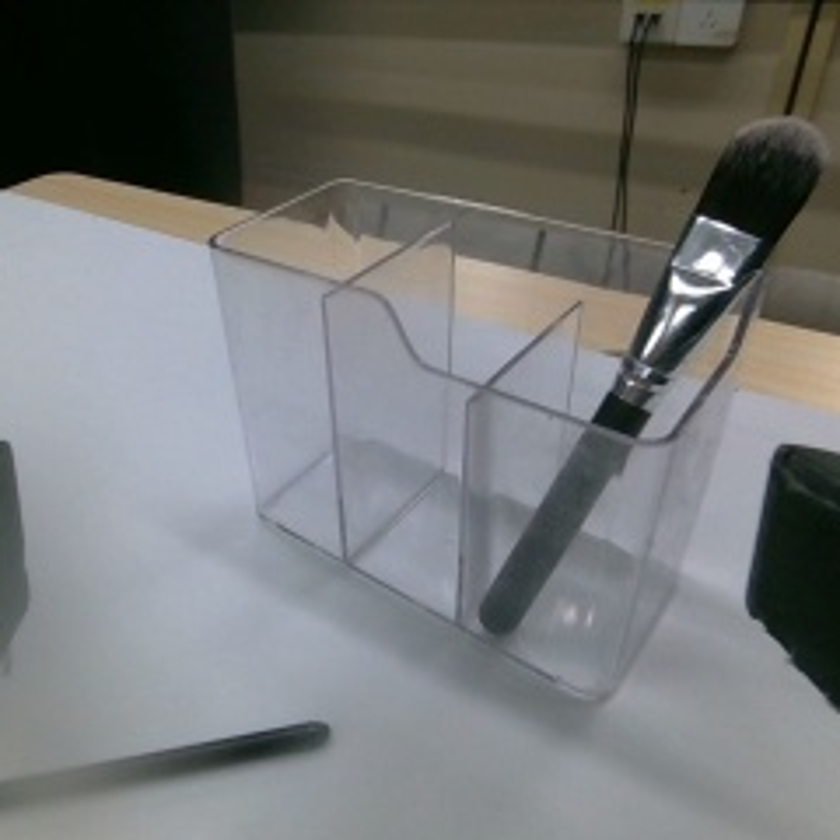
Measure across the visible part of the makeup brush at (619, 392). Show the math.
Real span ≈ 13.4 cm
Opposite edges: (479, 603), (801, 120)
Span in the image = √((801 - 479)² + (603 - 120)²) = 580 px
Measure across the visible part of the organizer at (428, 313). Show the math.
Real span ≈ 11.2 cm
Opposite edges: (394, 588), (502, 211)
Span in the image = √((502 - 394)² + (588 - 211)²) = 392 px
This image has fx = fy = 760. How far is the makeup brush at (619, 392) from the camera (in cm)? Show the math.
Distance = focal length · real span / span in the image = 760 · 13.4 / 580 = 17.6 cm
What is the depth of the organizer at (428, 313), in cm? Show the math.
Distance = focal length · real span / span in the image = 760 · 11.2 / 392 = 21.7 cm
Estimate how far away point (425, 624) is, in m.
0.221
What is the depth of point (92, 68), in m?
1.080
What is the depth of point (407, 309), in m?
0.218
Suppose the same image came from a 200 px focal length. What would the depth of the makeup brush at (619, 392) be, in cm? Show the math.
Distance = focal length · real span / span in the image = 200 · 13.4 / 580 = 4.6 cm
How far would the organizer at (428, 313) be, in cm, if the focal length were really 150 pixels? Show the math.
Distance = focal length · real span / span in the image = 150 · 11.2 / 392 = 4.3 cm
